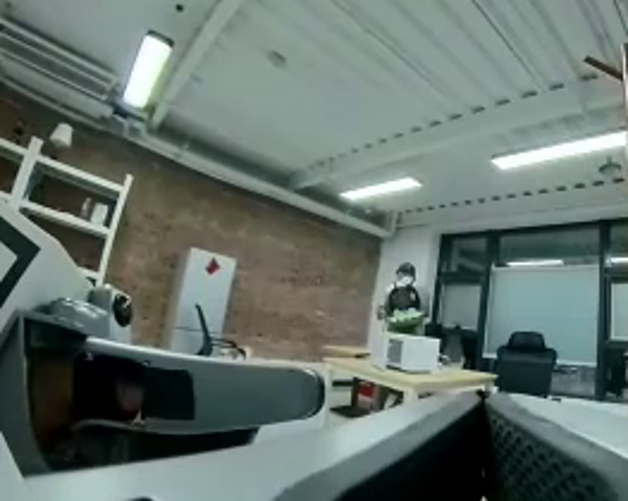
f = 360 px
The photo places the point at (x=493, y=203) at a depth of 4.34 metres.
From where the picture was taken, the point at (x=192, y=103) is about 4.01 metres away.
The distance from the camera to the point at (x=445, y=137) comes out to 2.87 metres.
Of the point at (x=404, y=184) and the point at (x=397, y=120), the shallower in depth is the point at (x=397, y=120).
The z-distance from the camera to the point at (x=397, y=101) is 2.88 metres.
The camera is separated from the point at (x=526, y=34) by 1.69 metres.
